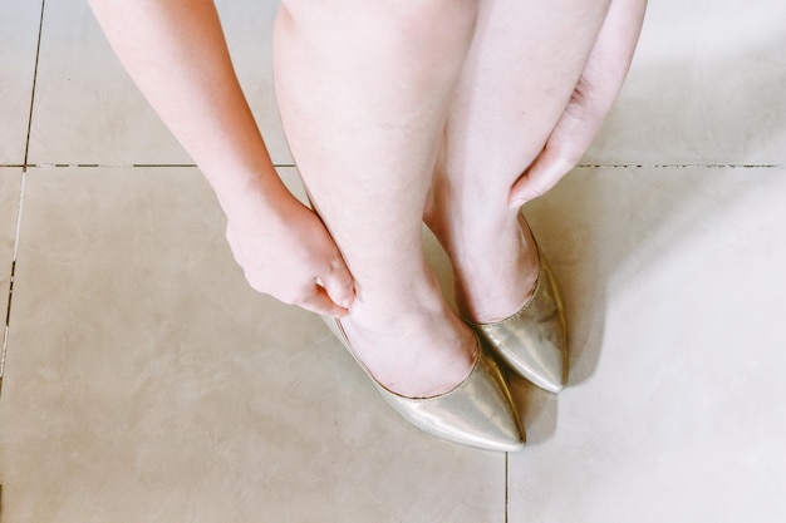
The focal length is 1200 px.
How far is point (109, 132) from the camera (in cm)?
127.8
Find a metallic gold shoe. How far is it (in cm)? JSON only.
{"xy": [458, 406], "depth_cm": 109.7}
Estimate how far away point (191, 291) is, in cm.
122.1
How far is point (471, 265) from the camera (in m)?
1.044
